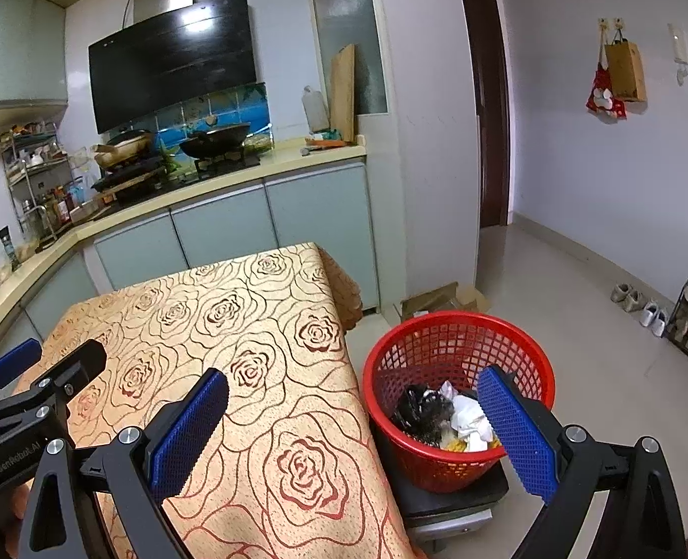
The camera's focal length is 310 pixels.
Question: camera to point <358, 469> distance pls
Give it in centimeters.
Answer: 21.6 cm

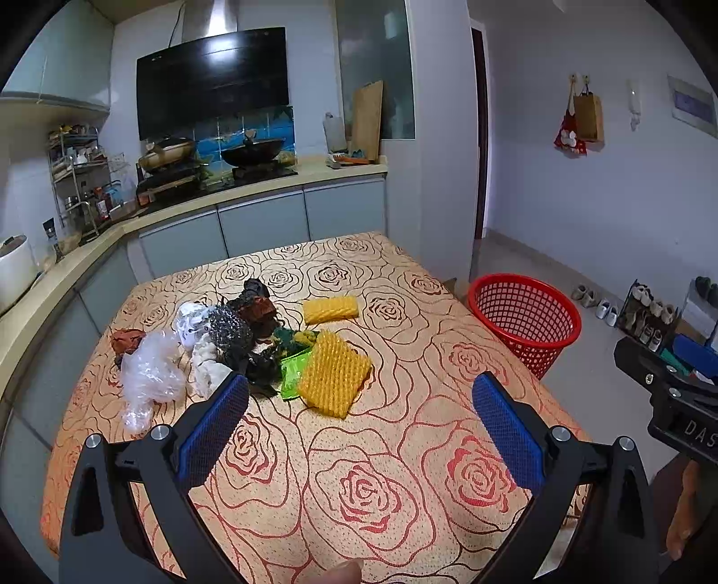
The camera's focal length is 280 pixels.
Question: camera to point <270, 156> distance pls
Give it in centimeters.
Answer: 115.0 cm

